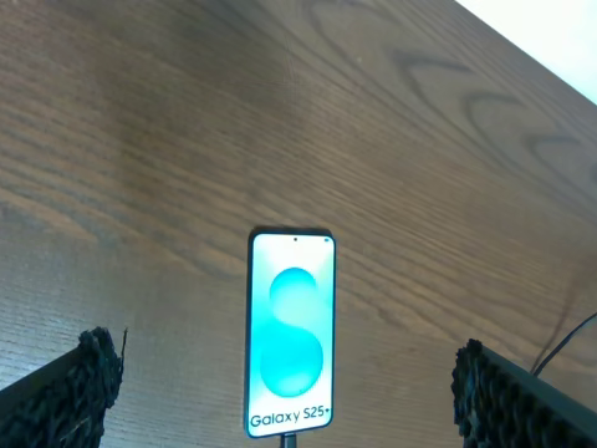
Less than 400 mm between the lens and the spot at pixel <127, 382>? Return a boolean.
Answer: True
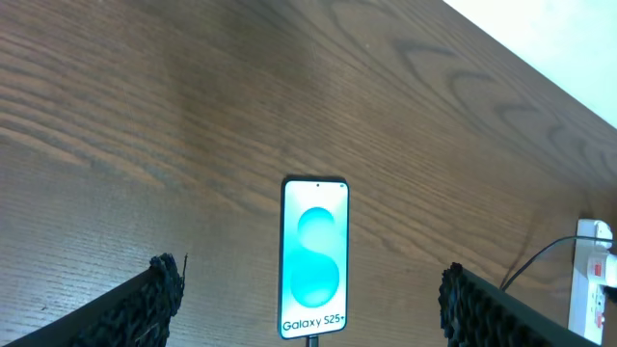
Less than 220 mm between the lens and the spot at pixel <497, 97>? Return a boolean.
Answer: False
